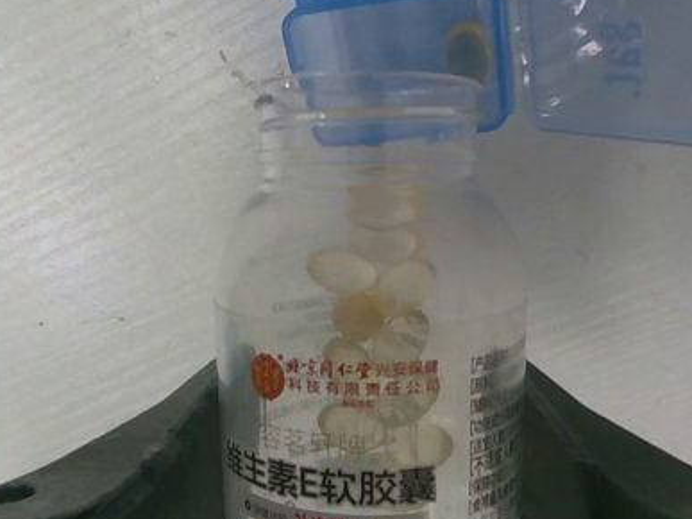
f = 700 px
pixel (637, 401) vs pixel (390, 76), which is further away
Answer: Pixel (637, 401).
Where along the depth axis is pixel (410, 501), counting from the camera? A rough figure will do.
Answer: 9 cm.
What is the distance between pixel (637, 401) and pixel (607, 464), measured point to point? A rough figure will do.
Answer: 11 cm.
